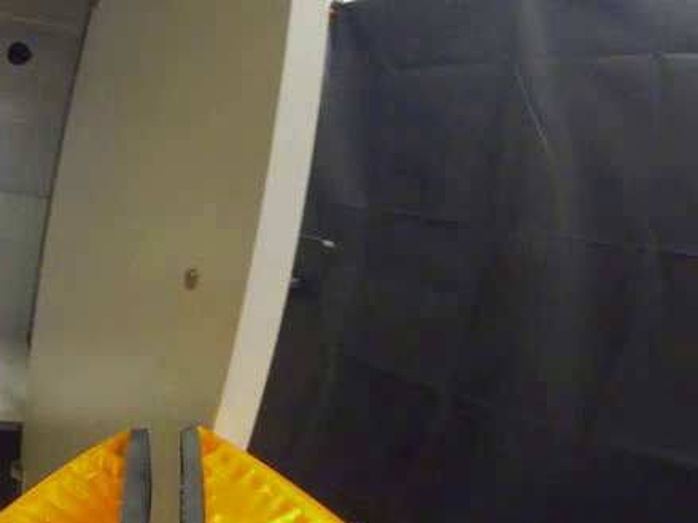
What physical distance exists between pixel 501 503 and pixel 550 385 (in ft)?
0.883

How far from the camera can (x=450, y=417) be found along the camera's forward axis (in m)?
0.949

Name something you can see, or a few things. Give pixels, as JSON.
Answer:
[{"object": "cabinet door", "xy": [182, 96]}]

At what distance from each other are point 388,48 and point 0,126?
0.851 meters

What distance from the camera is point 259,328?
0.493ft

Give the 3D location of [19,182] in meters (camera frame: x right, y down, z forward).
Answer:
(-0.455, -0.122, 0.596)

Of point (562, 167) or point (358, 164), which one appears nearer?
point (562, 167)

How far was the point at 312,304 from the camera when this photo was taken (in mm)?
1157

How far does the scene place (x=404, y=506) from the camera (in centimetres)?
96.9

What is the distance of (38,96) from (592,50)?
0.957 meters

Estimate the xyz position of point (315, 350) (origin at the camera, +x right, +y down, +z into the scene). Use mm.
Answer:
(-67, 227, 1143)

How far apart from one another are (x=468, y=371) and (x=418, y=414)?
5.63 inches

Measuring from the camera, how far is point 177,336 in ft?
0.570

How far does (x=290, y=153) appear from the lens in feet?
0.484

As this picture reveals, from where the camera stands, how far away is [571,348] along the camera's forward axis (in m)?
0.838

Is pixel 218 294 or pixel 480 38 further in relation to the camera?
pixel 480 38

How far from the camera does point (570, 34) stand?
0.829m

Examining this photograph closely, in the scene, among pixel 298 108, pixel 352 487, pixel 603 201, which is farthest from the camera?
pixel 352 487
